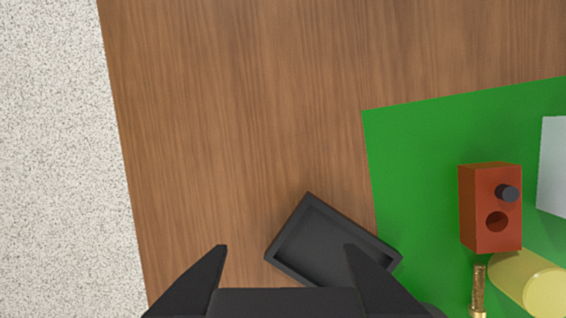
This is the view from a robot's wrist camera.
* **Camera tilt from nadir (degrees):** 7
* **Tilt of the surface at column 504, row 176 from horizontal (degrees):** 0
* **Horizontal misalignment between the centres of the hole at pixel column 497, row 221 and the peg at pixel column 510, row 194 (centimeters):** 2.2
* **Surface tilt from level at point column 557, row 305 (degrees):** 0
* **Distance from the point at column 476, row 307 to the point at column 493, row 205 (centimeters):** 8.6
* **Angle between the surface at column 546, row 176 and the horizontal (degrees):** 90
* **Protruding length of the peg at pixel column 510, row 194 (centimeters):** 0.8
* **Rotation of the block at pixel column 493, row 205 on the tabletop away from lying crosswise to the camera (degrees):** 84
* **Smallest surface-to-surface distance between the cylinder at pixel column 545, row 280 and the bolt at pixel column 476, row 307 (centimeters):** 0.5
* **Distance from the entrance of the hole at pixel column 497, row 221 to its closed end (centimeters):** 1.2
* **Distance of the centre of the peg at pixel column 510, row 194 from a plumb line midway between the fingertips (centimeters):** 15.1
